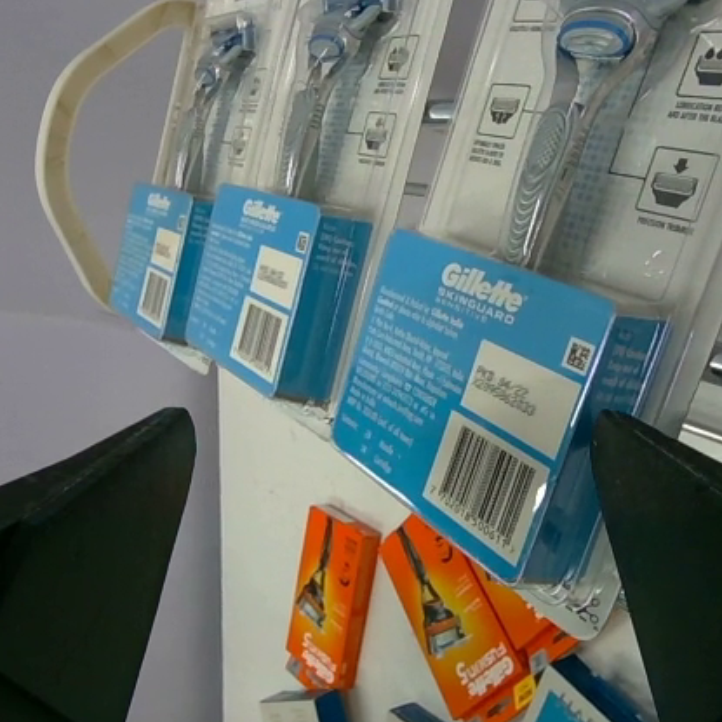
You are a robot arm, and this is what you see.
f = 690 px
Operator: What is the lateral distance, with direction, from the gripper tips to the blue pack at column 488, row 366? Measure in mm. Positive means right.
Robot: 27
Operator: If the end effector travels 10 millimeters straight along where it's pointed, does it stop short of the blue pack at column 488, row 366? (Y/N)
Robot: Y.
